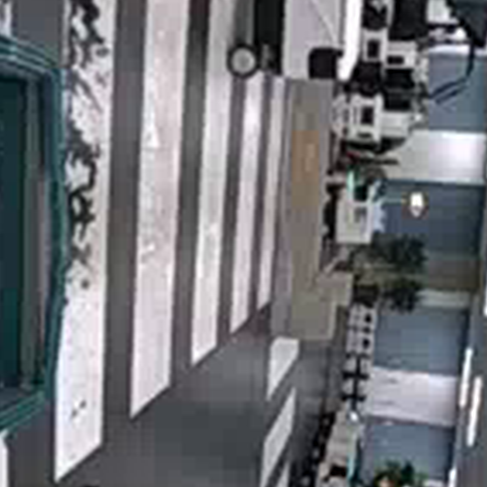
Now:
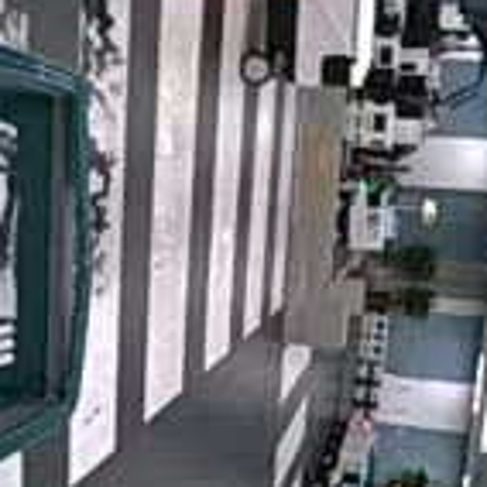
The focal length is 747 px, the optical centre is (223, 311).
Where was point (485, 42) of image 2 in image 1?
[472, 36]
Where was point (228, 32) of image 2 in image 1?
[214, 23]
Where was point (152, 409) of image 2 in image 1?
[139, 404]
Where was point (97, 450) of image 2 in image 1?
[83, 445]
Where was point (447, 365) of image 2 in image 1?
[434, 358]
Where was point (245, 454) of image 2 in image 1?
[232, 447]
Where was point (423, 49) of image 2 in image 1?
[410, 43]
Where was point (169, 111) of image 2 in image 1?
[155, 102]
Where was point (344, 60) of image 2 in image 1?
[331, 52]
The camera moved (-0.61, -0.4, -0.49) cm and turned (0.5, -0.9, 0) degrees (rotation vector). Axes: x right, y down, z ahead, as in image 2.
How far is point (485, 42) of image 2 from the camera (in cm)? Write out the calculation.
Same point in image 1: (472, 36)
Lens distortion: small
Without the rotation = (472, 36) rotated by (-0.5, 0.9, 0) degrees = (484, 42)
Shift in x = 484 - 485 = -1 px, too small to triangulate
Estimated depth ≈ 592.0 cm
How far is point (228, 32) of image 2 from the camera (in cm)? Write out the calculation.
Same point in image 1: (214, 23)
Lens distortion: small
Without the rotation = (214, 23) rotated by (-0.5, 0.9, 0) degrees = (226, 30)
Shift in x = 226 - 228 = -2 px, too small to triangulate
Estimated depth ≈ 393.6 cm
